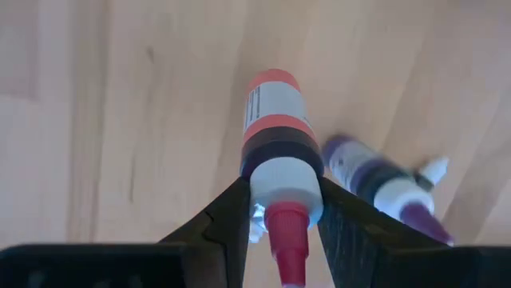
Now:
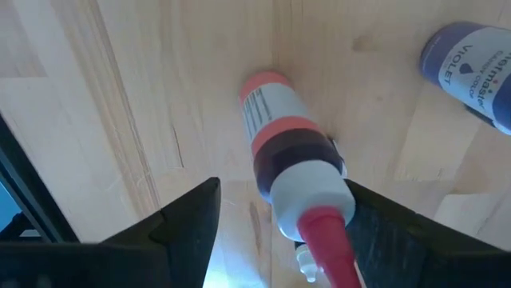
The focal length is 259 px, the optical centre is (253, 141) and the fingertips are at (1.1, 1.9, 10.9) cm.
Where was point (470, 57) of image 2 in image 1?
[343, 155]
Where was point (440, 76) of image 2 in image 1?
[330, 164]
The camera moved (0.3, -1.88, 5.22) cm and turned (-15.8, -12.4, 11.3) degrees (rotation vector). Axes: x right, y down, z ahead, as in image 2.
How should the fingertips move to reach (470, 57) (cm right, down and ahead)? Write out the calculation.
In image 1: (343, 155)
Lens distortion: small
With the camera's turn undone = (343, 155) rotated by (15.8, 12.4, -11.3) degrees = (410, 53)
Disparity in x = 410 - 470 = -60 px
Pixels from centre = 410 - 253 = 157 px
Depth = (focal length · move right - pixels from centre · move ahead) / disparity = (259 · 0.3 - 157 · 5.22) / (-60) = (77.7 - 819.54) / (-60) = -741.84 / (-60) = 12.4 cm
Right of the camera = (x - centre x) · depth / focal length = (470 - 253) · 12.4 / 259 = 10.4 cm
Down from the camera = (y - centre y) · depth / focal length = (57 - 141) · 12.4 / 259 = -4.0 cm
Offset = (right, down, depth) - fingertips = (10.4, -4.0, 12.4) - (1.1, 1.9, 10.9) = (9.3, -5.9, 1.5) cm
If I closed now, would that point be between the fingertips? no
